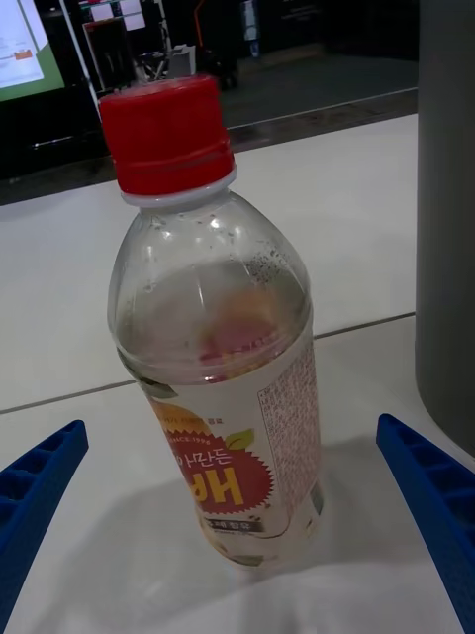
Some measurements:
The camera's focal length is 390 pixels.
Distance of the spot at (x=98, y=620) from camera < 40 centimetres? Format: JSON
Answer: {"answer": true}
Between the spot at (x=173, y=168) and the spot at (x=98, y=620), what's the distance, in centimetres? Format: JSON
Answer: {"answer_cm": 21.6}
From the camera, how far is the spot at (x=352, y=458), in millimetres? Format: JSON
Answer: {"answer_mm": 235}
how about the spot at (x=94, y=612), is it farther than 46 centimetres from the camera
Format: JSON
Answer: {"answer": false}
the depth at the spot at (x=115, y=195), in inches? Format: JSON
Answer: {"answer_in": 27.0}
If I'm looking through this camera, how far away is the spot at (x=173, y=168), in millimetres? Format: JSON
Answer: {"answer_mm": 92}
